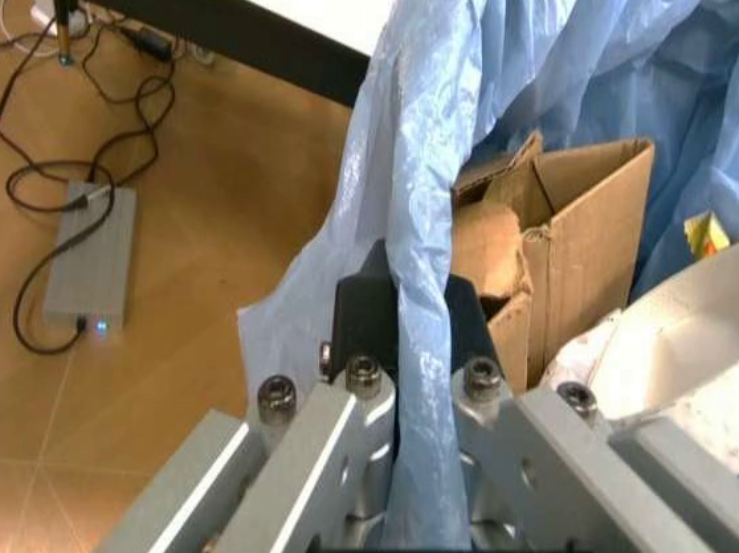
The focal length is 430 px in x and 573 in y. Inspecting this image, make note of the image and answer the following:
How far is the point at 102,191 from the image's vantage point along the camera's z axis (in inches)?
37.26

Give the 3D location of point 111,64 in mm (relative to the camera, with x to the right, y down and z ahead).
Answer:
(-720, -445, 1162)

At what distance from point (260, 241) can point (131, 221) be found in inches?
12.04

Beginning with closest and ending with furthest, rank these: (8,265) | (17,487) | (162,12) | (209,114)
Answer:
1. (162,12)
2. (17,487)
3. (8,265)
4. (209,114)

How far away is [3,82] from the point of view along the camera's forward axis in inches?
39.45

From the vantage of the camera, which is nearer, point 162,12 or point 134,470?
point 162,12

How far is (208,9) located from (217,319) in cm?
80.0

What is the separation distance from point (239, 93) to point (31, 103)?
0.533 metres

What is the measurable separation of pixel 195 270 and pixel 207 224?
11.2cm

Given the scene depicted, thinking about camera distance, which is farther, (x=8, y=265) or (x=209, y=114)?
(x=209, y=114)

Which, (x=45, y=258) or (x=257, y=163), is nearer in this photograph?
(x=45, y=258)

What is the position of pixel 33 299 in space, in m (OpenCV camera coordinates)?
(-0.673, 0.035, 0.835)

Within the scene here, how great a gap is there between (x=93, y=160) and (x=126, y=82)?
236 millimetres

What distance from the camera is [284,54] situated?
28.3cm

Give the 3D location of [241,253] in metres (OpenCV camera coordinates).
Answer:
(-0.328, -0.044, 1.089)

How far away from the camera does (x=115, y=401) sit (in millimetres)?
831

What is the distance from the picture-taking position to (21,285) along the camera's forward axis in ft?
2.752

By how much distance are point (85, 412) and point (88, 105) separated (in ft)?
2.044

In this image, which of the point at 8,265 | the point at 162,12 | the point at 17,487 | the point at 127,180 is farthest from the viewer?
the point at 127,180

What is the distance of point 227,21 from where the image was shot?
10.42 inches

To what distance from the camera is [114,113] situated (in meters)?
1.101

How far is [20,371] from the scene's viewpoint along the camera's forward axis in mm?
781

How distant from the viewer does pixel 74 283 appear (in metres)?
0.848
